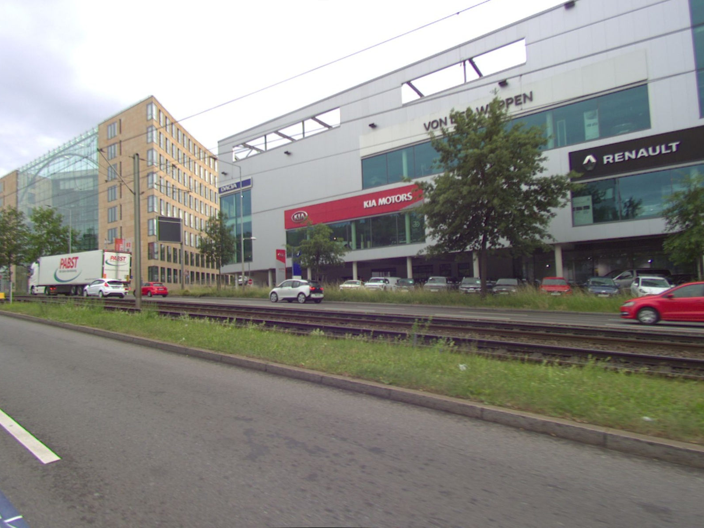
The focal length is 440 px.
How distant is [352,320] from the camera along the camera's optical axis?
550 inches

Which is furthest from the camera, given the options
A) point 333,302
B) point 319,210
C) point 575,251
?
point 319,210

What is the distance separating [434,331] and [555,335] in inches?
117

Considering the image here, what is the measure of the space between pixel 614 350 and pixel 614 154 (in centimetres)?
2688

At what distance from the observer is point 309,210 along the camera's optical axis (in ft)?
150

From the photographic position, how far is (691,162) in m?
27.9

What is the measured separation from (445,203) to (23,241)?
74.4m

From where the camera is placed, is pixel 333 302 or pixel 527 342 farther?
pixel 333 302

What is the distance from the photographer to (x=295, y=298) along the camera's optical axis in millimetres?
28604

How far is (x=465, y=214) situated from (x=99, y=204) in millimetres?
68273

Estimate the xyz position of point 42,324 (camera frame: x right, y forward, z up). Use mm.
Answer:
(-9365, 12733, -1789)

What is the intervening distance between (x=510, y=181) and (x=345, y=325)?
14.6m

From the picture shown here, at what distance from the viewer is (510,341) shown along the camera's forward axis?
9877 mm

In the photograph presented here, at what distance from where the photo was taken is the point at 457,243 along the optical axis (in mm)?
26541

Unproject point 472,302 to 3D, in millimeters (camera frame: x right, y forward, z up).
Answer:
(6719, 25154, -2102)

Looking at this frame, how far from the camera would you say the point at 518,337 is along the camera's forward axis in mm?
10898

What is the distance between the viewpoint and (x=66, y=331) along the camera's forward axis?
443 inches

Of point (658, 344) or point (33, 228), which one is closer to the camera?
point (658, 344)

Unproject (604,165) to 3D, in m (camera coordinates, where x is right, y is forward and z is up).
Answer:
(16.82, 30.45, 6.43)

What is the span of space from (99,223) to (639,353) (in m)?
80.2

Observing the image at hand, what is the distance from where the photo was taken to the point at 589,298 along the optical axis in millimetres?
21998

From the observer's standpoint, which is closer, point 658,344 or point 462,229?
point 658,344

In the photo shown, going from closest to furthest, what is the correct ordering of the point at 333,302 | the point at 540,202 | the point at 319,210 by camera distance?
the point at 540,202, the point at 333,302, the point at 319,210
